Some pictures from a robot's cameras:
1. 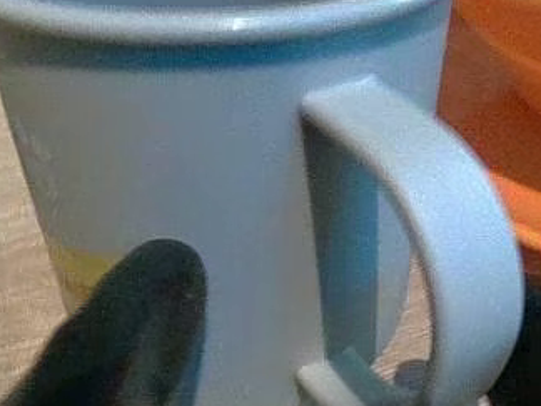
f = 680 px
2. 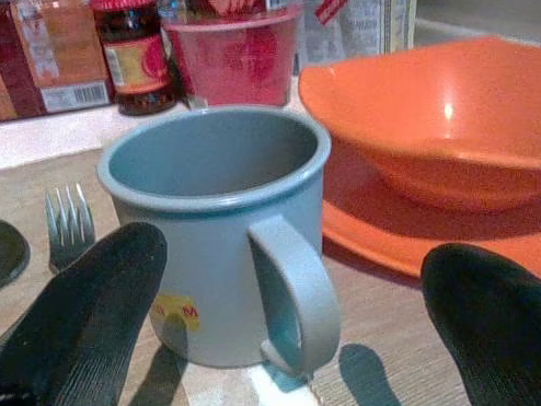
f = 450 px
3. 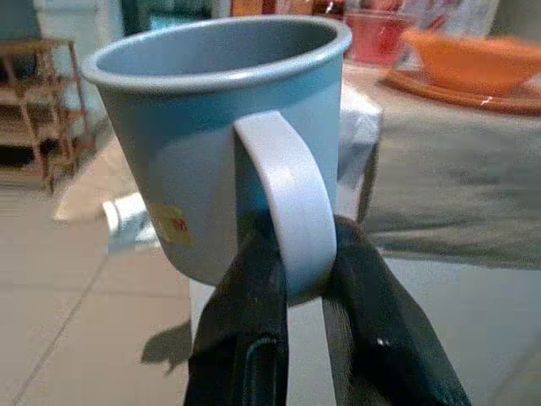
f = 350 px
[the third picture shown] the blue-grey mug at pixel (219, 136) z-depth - 0.089m
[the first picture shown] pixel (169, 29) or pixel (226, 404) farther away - pixel (226, 404)
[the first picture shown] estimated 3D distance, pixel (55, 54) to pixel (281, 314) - 0.055m
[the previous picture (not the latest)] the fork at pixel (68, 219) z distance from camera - 0.270m
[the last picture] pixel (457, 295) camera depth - 0.493m
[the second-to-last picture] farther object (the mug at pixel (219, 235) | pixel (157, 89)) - pixel (157, 89)
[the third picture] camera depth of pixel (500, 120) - 0.343m
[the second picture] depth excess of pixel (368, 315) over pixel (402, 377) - 0.027m
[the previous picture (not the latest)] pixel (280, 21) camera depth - 0.381m
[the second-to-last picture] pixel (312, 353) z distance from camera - 0.129m
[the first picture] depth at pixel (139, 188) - 0.105m
